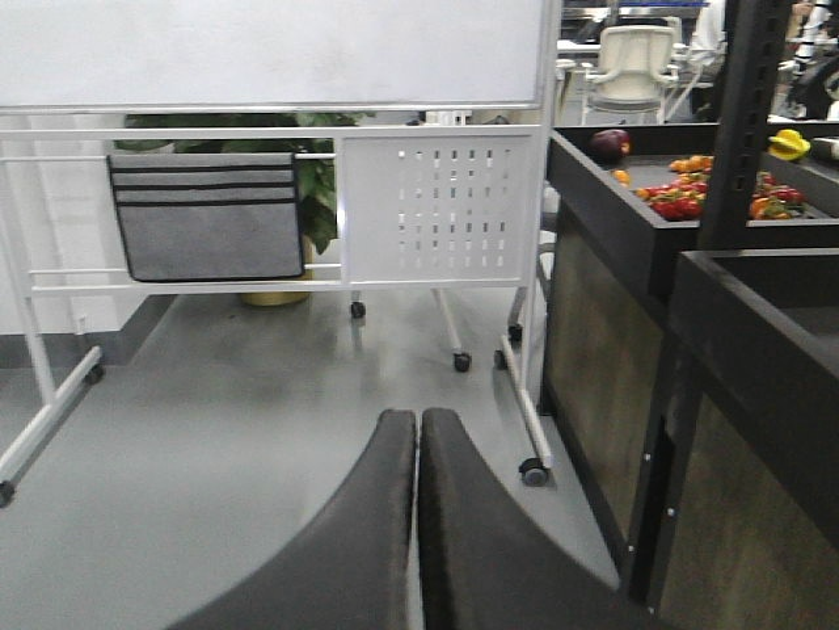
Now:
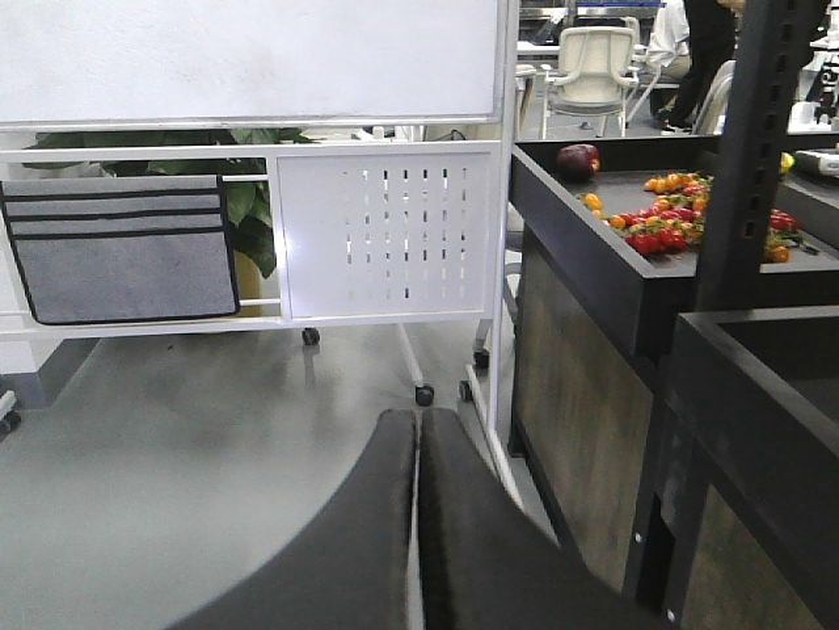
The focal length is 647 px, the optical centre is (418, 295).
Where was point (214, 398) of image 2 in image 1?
[273, 359]
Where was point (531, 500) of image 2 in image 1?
[559, 451]
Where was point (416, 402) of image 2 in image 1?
[453, 369]
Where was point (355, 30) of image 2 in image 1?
[415, 27]
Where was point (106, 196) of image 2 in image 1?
[198, 169]
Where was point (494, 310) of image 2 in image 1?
[529, 279]
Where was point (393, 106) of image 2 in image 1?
[446, 93]
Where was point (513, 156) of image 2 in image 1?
[551, 139]
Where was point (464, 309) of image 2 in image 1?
[502, 277]
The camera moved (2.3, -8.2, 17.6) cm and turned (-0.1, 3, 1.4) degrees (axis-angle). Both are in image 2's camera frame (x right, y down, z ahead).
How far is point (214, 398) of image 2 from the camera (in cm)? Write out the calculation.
Match in image 1: (273, 359)
Lens distortion: small
Corrected for the turn = (273, 359) rotated by (0.1, -3, -1.4) degrees = (239, 363)
Disparity in y = 363 - 398 = -35 px
Pixels from centre = 363 - 295 = 68 px
Depth = (focal length * move down - pixels from centre * move ahead) / disparity = (647 * (-8.2) - 68 * 17.6) / (-35) = (-5305.4 - 1196.8) / (-35) = -6502.2 / (-35) = 185.8 cm
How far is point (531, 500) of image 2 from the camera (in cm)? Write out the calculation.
Match in image 1: (559, 451)
Lens distortion: small
Corrected for the turn = (559, 451) rotated by (0.1, -3, -1.4) degrees = (528, 445)
Disparity in y = 445 - 500 = -55 px
Pixels from centre = 445 - 295 = 150 px
Depth = (focal length * move down - pixels from centre * move ahead) / disparity = (647 * (-8.2) - 150 * 17.6) / (-55) = (-5305.4 - 2640) / (-55) = -7945.4 / (-55) = 144.5 cm
